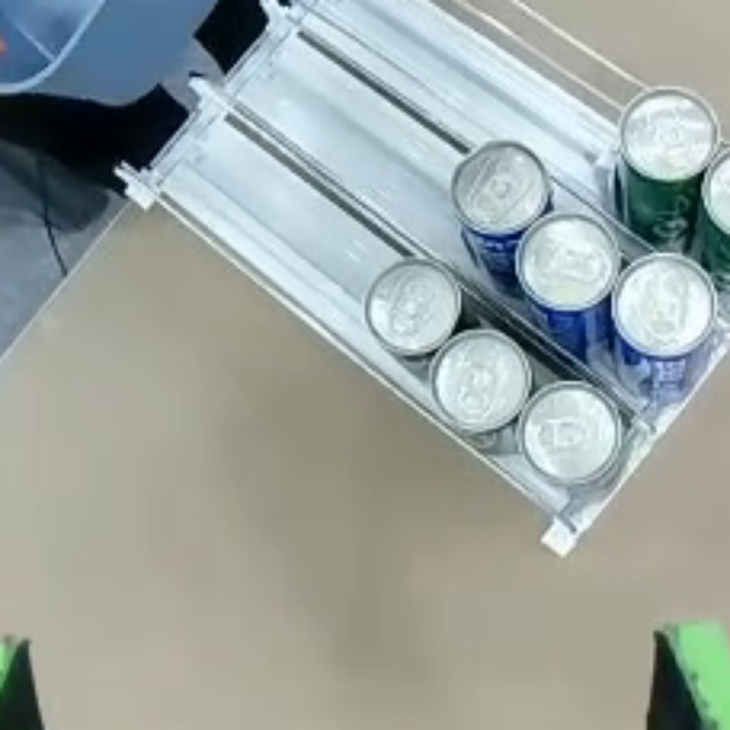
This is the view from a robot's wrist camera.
### Tell me how wide the green can at (x=667, y=126) is.
approx. 4.4 centimetres

### Give me the range from the camera to the blue beverage can at (x=568, y=251).
approx. 56.1 centimetres

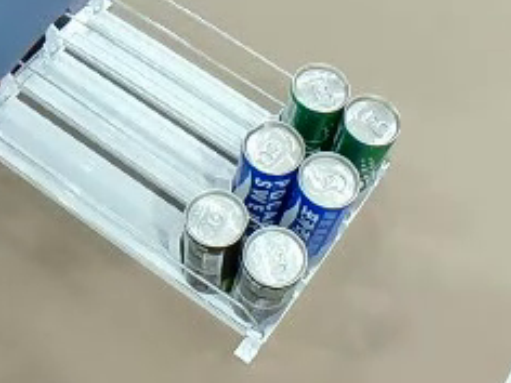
### Tell me how wide the dark can at (x=215, y=217) is.
approx. 4.5 centimetres

### Give me the range from the camera to the dark can at (x=215, y=217).
approx. 62.5 centimetres

